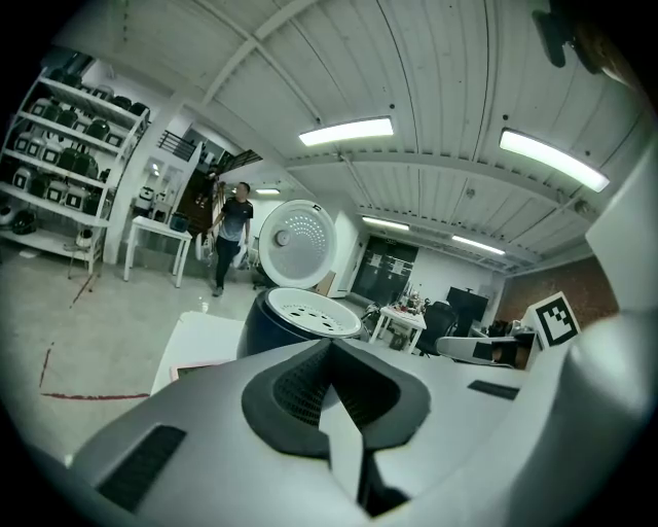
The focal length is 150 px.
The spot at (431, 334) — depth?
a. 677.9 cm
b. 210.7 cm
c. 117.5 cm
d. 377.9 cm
b
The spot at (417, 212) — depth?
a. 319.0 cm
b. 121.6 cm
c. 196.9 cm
a
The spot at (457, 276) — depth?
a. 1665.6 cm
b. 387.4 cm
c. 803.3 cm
b
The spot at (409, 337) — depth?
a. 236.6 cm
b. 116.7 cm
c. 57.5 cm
a
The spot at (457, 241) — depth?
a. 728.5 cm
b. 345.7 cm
b
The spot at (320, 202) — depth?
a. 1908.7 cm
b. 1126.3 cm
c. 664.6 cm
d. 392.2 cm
d
